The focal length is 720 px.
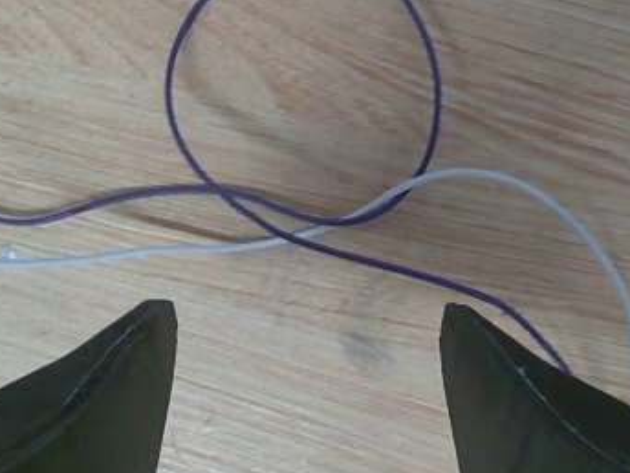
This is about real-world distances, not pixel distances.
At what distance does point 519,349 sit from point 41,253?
0.141 m

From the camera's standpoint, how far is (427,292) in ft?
0.612

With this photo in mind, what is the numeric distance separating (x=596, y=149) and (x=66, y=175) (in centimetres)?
14.0

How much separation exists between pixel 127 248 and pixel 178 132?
0.035 m

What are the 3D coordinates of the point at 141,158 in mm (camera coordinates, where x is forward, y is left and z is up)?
(195, 47, 21)

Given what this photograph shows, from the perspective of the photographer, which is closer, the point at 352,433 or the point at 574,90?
the point at 574,90

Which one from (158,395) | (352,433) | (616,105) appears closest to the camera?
(158,395)

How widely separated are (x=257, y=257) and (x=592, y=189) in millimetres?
87

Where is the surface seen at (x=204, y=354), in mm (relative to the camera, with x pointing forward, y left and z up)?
(199, 30, -33)

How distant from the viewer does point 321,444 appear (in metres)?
0.197

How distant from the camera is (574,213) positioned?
0.178 metres

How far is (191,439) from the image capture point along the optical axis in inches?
8.00

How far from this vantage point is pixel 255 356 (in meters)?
0.197

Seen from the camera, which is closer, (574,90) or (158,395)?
(158,395)

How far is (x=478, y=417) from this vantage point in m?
0.119

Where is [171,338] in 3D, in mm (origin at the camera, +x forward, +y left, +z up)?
(148, 29, -21)

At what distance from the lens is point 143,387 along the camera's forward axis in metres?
0.124

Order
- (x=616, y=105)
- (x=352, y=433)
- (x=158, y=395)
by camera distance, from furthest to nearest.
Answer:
(x=352, y=433) → (x=616, y=105) → (x=158, y=395)

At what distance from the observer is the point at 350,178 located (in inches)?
7.33

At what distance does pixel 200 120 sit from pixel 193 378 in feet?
0.233

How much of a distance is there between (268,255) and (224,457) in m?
0.059

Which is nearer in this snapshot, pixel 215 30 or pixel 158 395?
pixel 158 395

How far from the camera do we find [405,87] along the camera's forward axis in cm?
18.1
